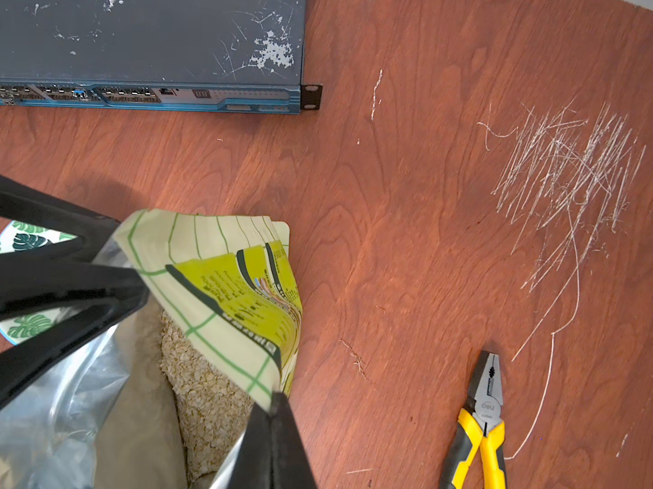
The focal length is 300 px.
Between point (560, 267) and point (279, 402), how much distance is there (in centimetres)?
34.2

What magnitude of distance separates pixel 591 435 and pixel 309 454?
36.1 centimetres

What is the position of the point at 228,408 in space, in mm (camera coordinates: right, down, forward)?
(-79, 122, 236)

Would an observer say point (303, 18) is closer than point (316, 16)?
Yes

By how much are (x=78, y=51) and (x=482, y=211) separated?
0.431 m

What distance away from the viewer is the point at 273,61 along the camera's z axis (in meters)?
0.282

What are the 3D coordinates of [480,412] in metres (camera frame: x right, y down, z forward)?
(0.131, 0.138, 0.297)

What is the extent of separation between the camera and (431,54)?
34.5cm

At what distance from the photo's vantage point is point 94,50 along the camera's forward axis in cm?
26.8

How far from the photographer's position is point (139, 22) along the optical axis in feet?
0.901

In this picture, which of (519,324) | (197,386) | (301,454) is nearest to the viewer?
(301,454)

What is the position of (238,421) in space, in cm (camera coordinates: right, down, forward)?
(-7.1, 13.1, 23.4)

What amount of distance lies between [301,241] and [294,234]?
0.033ft

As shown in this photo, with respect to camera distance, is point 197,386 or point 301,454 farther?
point 197,386

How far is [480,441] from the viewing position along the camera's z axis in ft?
0.973

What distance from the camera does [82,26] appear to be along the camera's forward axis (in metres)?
0.269

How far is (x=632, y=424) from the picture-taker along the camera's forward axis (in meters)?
0.323

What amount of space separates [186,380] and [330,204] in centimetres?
20.7

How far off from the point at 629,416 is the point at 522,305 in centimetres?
12.1

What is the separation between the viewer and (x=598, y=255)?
1.105ft

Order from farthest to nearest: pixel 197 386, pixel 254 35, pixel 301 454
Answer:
pixel 254 35 → pixel 197 386 → pixel 301 454

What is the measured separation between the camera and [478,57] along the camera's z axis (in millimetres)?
349

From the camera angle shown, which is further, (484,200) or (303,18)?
(484,200)
